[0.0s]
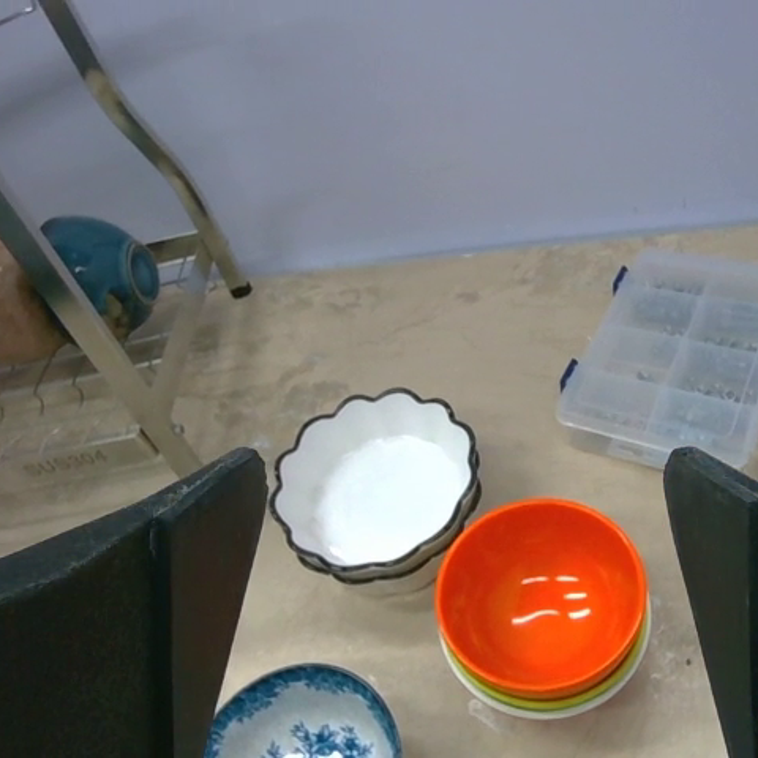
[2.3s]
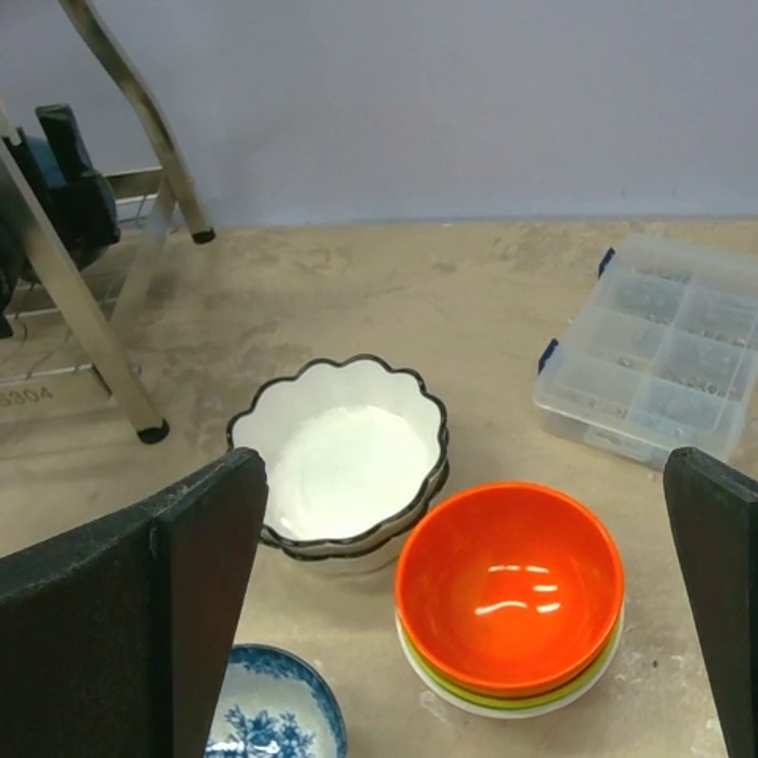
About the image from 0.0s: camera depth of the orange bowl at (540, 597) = 0.394 m.
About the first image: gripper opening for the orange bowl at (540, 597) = 0.109 m.
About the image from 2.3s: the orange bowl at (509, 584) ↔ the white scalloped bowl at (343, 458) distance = 0.151 m.
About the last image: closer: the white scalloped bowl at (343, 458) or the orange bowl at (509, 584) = The orange bowl.
